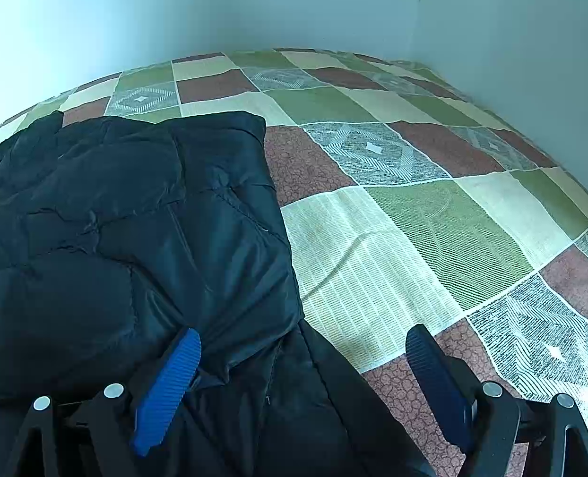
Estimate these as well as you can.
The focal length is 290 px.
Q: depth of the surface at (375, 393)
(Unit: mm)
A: 97 mm
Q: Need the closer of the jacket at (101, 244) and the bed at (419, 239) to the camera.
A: The jacket
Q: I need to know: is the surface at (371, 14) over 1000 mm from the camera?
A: No
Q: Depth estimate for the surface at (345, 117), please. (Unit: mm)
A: 281 mm
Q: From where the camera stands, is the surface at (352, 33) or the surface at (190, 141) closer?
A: The surface at (190, 141)
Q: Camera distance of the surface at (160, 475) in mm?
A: 65 mm
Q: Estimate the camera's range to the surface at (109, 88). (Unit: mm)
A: 358 mm
